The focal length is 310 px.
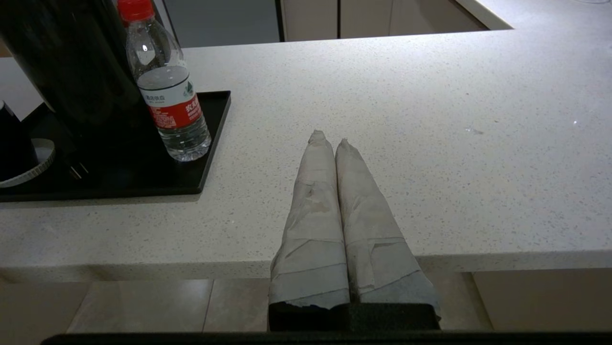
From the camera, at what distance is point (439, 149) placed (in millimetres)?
425

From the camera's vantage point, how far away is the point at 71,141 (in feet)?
1.525

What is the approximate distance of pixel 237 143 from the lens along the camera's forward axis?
0.453 meters

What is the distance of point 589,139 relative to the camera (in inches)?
16.75

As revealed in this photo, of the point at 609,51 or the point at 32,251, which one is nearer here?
the point at 32,251

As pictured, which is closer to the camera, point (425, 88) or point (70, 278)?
point (70, 278)

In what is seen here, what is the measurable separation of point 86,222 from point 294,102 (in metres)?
0.342

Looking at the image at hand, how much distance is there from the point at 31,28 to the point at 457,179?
21.13 inches

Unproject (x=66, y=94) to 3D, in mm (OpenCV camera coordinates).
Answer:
(-319, -108, 398)

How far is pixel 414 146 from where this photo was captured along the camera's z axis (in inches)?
16.96

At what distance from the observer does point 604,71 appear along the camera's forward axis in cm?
54.5

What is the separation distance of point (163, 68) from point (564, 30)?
2.724 ft

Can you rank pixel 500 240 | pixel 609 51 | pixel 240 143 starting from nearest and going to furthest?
pixel 500 240, pixel 240 143, pixel 609 51

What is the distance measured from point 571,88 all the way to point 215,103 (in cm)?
61.4

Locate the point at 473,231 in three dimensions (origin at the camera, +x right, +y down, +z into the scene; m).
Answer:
(0.184, 0.061, 0.335)

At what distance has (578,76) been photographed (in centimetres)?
53.7

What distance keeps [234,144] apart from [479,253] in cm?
34.3

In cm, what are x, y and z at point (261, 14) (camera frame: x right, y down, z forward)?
(-27.5, -97.8, 183.2)

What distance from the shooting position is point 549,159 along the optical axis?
0.403 meters

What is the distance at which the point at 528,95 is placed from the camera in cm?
50.7

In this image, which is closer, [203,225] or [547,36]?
[203,225]

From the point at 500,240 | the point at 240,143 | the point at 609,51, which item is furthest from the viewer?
the point at 609,51

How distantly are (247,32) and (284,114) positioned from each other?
65.47 inches
